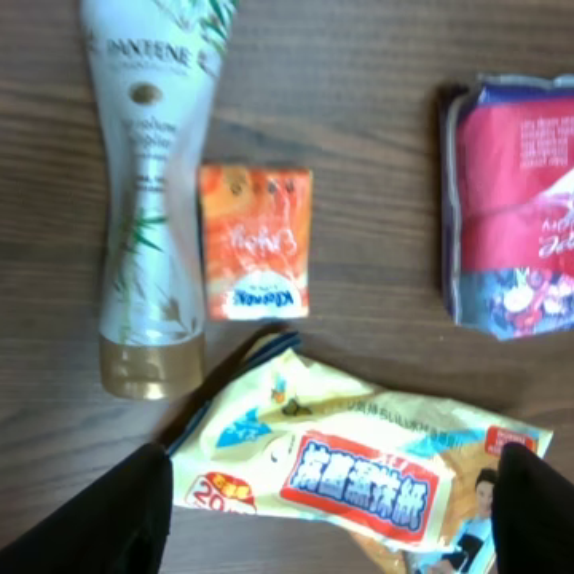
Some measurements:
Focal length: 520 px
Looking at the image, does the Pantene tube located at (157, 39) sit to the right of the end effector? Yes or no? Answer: no
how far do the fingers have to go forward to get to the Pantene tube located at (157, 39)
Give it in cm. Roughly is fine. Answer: 14 centimeters
